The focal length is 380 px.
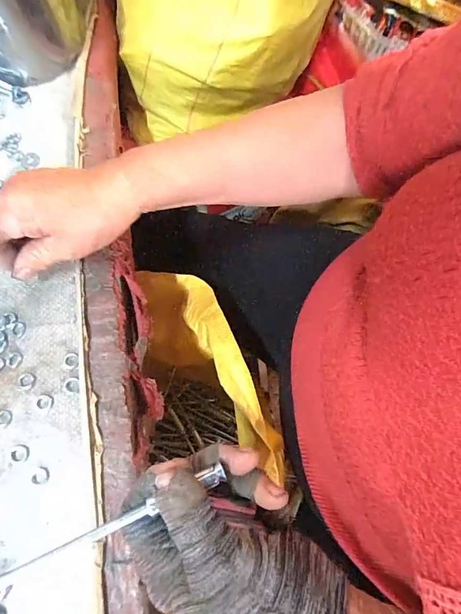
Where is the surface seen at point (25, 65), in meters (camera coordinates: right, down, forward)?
(-0.203, -0.237, 0.381)

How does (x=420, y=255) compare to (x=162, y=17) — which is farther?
(x=162, y=17)

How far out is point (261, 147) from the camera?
0.999ft

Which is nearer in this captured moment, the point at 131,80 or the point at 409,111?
the point at 409,111

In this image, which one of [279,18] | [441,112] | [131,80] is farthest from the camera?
[131,80]

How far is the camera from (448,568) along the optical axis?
174 millimetres

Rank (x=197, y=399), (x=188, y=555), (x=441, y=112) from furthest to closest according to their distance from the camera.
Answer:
1. (x=197, y=399)
2. (x=441, y=112)
3. (x=188, y=555)

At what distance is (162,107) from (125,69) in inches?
2.30

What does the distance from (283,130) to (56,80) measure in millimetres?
262

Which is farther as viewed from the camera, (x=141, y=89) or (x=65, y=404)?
(x=141, y=89)

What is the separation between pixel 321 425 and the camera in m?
0.278

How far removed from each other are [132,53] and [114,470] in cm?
44.8

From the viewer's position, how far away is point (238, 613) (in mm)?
173

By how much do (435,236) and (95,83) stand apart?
0.376 m

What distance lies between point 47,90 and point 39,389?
31.1 centimetres

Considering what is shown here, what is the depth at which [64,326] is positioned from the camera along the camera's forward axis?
321mm

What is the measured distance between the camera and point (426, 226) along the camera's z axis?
210mm

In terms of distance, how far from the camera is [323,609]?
18.7 centimetres

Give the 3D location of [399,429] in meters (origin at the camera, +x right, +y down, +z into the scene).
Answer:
(0.095, 0.070, 0.213)

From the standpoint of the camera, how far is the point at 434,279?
0.198 m

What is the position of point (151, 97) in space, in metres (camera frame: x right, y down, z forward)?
(-0.097, -0.253, 0.472)

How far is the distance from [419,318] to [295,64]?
1.314 feet

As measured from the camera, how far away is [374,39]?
17.26 inches
